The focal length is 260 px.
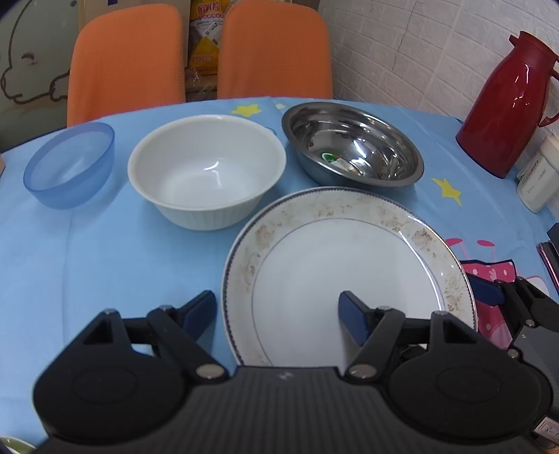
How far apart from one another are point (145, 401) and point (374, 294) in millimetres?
163

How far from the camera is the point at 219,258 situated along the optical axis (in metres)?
0.176

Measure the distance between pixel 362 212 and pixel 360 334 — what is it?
0.111 metres

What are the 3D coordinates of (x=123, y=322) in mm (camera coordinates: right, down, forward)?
(-61, 33, 78)

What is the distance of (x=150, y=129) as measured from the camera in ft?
0.840

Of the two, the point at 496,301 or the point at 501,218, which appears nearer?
the point at 496,301

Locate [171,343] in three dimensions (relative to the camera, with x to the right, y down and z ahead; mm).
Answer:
(-36, 35, 70)

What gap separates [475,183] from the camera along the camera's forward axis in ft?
1.050

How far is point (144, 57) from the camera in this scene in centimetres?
48.9

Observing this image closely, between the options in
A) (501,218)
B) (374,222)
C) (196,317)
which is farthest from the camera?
(501,218)

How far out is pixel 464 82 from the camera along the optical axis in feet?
1.461

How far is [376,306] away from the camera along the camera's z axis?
17.1 centimetres

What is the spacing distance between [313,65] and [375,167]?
64.8 cm

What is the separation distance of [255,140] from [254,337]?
15.0cm

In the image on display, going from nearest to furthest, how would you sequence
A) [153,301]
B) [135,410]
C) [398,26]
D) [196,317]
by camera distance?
[135,410], [196,317], [153,301], [398,26]

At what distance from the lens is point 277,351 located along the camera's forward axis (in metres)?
0.142

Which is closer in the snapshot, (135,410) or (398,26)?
(135,410)

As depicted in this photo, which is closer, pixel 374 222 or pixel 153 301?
pixel 153 301

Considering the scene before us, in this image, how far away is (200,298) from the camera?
129 millimetres

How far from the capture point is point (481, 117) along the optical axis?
340 millimetres

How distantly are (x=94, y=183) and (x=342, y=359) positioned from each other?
0.745 ft

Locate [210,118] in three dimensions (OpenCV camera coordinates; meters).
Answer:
(-0.067, -0.097, 0.202)

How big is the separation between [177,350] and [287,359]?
0.292 feet
